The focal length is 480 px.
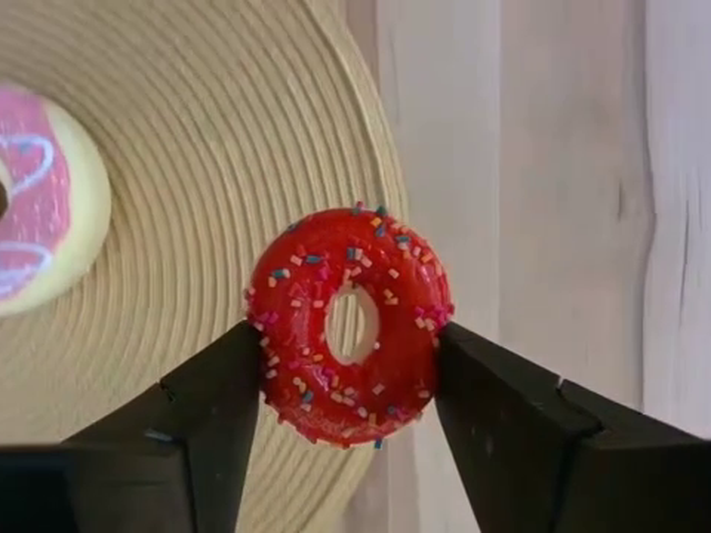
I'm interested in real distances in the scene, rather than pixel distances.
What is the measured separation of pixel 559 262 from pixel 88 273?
0.18m

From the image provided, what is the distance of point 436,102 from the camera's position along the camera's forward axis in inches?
7.11

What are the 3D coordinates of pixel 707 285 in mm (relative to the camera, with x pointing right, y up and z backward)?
(132, -7, -193)

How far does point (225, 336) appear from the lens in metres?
0.09

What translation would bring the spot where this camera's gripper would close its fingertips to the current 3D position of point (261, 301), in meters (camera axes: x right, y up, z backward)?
(-0.019, 0.011, 0.014)

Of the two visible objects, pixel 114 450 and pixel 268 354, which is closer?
pixel 114 450

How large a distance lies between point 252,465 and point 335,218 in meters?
0.13

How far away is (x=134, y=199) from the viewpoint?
0.578 ft

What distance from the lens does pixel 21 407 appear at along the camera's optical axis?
0.18 metres

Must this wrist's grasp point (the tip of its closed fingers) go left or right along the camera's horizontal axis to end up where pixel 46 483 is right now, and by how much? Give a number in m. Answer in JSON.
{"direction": "left", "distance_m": 0.022}

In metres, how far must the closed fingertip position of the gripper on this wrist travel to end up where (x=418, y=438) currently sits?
0.10

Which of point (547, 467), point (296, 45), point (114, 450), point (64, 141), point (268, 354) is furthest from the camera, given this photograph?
point (296, 45)

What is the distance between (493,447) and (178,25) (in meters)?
0.17

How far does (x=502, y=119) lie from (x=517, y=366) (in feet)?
0.40

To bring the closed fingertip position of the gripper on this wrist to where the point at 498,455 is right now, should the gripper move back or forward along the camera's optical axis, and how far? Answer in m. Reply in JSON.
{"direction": "back", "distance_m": 0.027}

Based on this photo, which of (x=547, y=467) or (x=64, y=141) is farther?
(x=64, y=141)

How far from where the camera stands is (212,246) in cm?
18.0

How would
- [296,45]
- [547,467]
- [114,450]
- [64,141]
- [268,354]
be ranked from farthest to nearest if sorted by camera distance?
1. [296,45]
2. [64,141]
3. [268,354]
4. [547,467]
5. [114,450]

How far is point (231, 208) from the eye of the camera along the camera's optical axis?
7.00 inches

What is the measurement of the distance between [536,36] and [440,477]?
0.17 meters

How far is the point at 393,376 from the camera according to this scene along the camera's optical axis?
0.324 feet

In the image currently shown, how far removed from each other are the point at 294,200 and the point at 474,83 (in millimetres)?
79

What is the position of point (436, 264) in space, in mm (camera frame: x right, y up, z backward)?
(17, 1, -104)

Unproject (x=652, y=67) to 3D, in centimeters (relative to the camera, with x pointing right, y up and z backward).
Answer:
(10.7, 7.2, -18.3)

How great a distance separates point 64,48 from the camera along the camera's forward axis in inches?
6.66

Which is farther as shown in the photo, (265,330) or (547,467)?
(265,330)

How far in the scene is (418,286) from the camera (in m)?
0.10
